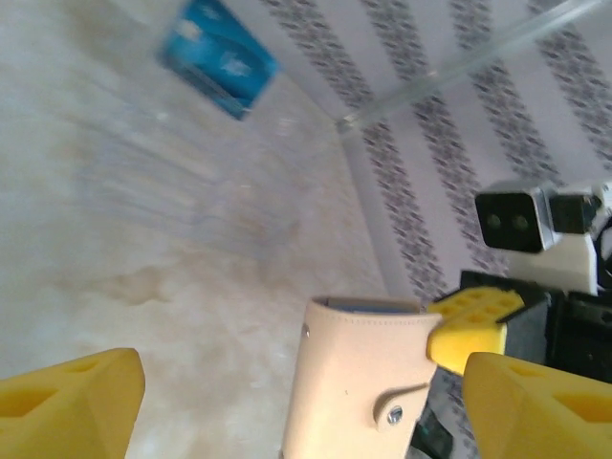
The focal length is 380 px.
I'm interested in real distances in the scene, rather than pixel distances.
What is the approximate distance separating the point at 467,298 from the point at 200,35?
236 millimetres

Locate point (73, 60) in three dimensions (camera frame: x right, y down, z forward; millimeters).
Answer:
(-162, -123, 266)

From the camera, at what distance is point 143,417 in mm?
218

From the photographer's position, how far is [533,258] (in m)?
0.233

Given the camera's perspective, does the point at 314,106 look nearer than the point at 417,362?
No

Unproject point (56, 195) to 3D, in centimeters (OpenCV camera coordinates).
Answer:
(-14.4, -2.2, 22.0)

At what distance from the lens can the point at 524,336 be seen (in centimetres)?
19.4

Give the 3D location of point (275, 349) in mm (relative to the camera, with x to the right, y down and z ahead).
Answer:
(-23, 111, 357)

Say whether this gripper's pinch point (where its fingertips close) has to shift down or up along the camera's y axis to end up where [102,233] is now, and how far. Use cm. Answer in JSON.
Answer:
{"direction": "up", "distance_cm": 3.4}

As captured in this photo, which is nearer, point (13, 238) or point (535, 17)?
point (13, 238)

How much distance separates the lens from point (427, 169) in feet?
2.759

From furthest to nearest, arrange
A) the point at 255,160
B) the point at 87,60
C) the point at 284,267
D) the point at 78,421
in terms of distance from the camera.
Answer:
the point at 255,160 > the point at 284,267 > the point at 87,60 > the point at 78,421

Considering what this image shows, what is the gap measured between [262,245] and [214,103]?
168 millimetres

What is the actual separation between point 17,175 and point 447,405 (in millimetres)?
786

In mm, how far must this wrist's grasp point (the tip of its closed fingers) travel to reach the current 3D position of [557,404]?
53

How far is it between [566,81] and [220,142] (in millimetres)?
723

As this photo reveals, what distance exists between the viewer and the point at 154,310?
25.2 centimetres

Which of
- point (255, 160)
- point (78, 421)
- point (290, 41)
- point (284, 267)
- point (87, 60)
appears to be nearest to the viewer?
point (78, 421)

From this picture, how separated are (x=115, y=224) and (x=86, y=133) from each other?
0.218 feet

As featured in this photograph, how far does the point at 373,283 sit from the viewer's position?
698 millimetres

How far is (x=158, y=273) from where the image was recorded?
267 mm

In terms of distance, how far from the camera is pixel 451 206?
0.802 metres

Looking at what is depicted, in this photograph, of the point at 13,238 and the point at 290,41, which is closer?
the point at 13,238

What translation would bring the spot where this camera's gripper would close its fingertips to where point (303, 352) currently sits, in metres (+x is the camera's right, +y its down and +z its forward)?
(0.001, 0.026, 0.095)

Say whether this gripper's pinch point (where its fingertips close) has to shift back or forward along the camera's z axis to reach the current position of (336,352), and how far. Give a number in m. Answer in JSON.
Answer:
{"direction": "forward", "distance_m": 0.084}

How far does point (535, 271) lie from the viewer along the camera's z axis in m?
0.234

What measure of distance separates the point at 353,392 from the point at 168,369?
12.7 cm
